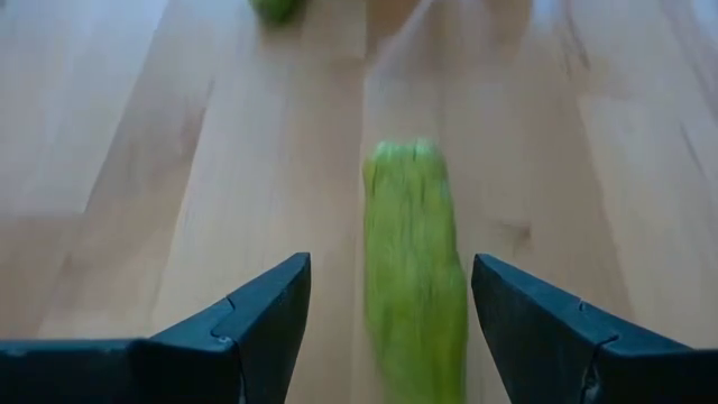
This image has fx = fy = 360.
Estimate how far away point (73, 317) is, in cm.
16.0
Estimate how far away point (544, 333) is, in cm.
7.0
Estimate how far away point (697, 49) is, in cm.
26.3
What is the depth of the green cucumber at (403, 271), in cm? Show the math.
Physical size ≈ 3.8 cm
Opposite edges: (364, 272), (462, 271)
Size in the image = √((462 − 364)² + (272 − 271)²) = 98 px
Distance = focal length × physical size / size in the image = 360 × 3.8 / 98 = 14.0 cm
